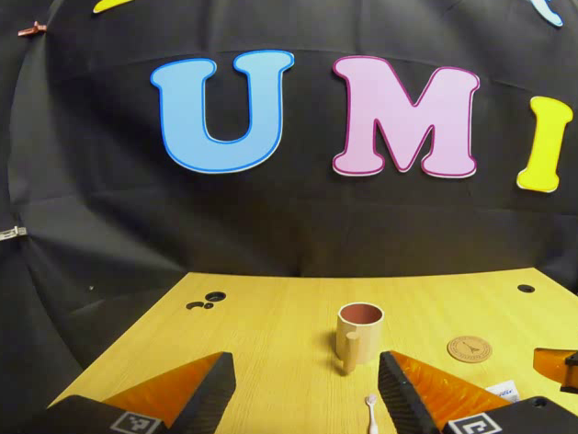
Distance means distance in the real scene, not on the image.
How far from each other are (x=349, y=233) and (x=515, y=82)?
637 millimetres

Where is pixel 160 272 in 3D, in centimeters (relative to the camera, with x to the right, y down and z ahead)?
(-35.9, 17.1, 74.8)

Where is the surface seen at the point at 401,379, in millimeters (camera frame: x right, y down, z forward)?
(51, 85, 110)

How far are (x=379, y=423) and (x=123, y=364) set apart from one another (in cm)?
42.8

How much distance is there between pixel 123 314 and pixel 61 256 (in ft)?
0.81

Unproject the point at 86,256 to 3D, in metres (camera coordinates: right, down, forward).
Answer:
(-0.525, 0.110, 0.623)

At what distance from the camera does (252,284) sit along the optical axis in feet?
2.39

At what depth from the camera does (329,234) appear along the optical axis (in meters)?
0.70

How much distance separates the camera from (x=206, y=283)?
729 mm

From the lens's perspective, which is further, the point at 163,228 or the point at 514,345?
the point at 163,228

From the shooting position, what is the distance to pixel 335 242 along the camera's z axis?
707 mm

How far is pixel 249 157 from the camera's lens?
0.63 m

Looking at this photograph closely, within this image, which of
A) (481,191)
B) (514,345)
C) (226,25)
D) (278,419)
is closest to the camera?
(278,419)

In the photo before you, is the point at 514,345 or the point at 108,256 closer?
the point at 514,345

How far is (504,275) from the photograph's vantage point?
0.68 meters

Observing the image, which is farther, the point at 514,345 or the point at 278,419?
the point at 514,345

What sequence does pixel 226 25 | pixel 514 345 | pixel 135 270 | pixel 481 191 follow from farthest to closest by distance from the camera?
pixel 135 270 → pixel 481 191 → pixel 226 25 → pixel 514 345

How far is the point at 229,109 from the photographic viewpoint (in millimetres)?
591

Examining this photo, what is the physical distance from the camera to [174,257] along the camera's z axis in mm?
747

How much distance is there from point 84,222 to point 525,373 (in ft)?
3.33

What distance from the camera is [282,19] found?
51.6 cm

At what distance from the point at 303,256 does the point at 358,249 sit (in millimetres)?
140

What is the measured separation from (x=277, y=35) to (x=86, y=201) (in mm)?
642
